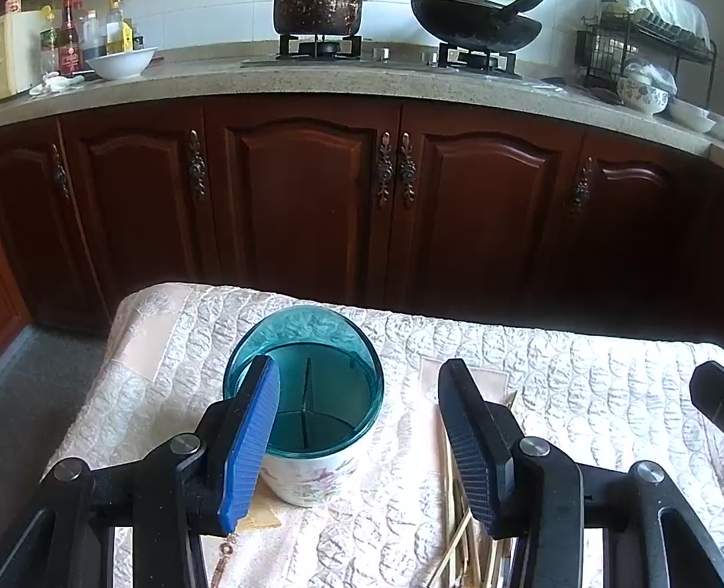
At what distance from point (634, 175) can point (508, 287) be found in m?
0.420

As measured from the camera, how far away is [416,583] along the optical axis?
0.274m

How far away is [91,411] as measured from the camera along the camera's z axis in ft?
1.200

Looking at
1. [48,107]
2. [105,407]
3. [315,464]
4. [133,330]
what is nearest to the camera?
[315,464]

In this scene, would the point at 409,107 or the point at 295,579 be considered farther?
the point at 409,107

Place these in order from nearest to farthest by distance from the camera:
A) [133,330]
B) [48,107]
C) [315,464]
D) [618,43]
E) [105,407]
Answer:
[315,464] < [105,407] < [133,330] < [48,107] < [618,43]

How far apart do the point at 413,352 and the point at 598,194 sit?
0.668m

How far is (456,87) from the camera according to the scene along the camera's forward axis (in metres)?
0.679

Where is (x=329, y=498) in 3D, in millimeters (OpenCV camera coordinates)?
(-28, 181, 330)

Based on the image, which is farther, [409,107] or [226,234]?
[226,234]

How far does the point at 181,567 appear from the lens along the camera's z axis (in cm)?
5.1

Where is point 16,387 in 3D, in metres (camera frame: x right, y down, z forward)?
(-1.095, 0.319, 0.932)

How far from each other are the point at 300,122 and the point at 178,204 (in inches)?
13.49

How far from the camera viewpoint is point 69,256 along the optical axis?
930mm

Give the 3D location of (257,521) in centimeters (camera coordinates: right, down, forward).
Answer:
(-9.0, 20.1, 31.2)

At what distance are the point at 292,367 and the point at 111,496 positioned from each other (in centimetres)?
27.6

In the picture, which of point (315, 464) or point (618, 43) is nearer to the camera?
point (315, 464)

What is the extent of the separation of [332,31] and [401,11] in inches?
16.41

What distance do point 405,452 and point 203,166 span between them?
707mm

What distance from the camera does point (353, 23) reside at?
808mm

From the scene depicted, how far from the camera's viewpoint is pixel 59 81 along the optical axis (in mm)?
761

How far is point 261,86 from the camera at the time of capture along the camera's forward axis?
684 millimetres

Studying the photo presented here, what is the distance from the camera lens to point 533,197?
32.37 inches
